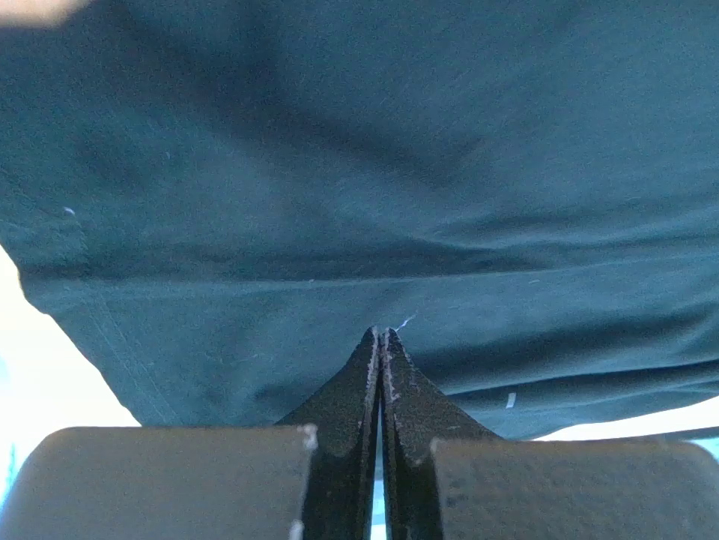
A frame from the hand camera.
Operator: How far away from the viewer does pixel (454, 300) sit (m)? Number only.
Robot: 0.22
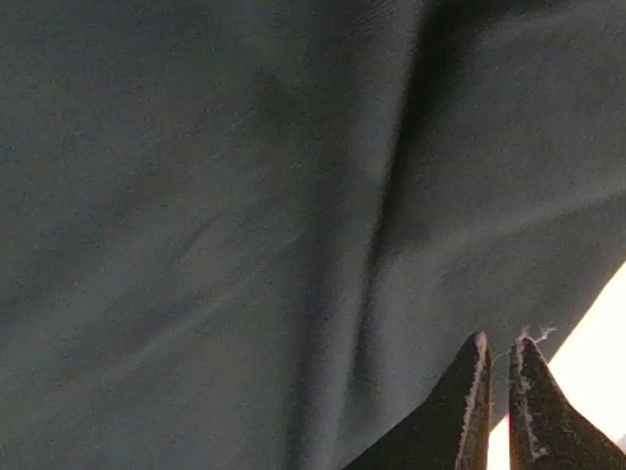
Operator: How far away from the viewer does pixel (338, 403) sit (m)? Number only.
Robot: 0.22
